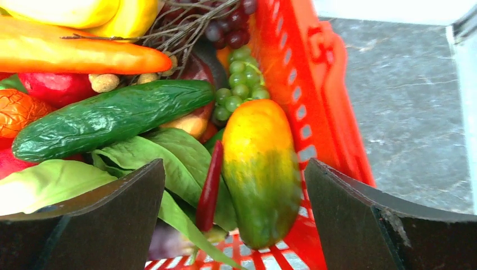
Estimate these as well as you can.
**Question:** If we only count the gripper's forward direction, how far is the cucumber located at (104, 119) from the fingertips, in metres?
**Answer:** 0.053 m

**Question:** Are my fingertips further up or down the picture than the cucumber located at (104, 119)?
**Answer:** down

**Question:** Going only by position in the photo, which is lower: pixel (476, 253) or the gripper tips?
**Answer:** pixel (476, 253)

